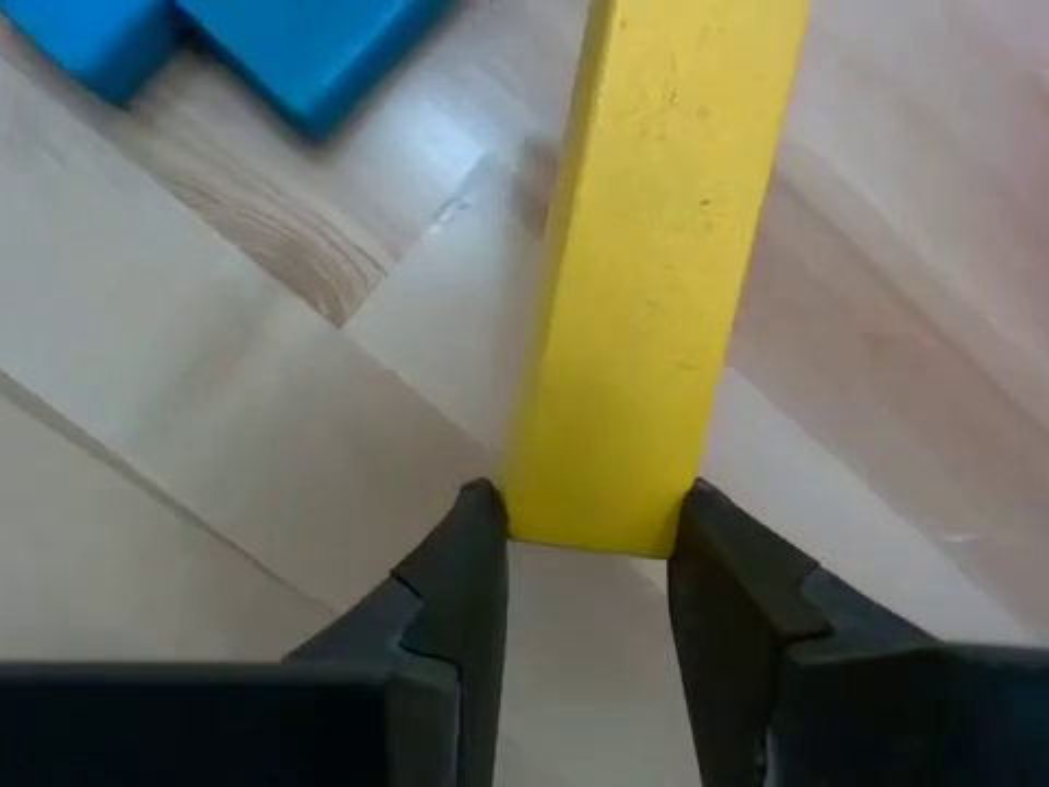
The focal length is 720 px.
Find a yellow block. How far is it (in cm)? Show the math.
Position in the image: (667, 261)
Edges: (548, 249), (741, 285)
Apparent size = √((741 − 548)² + (285 − 249)²) = 196 px
Real size ≈ 2.5 cm
Depth = focal length × real size / apparent size = 720 × 2.5 / 196 = 9.2 cm
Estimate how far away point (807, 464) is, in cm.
14.6
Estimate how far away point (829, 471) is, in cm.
14.6
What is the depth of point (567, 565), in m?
0.14
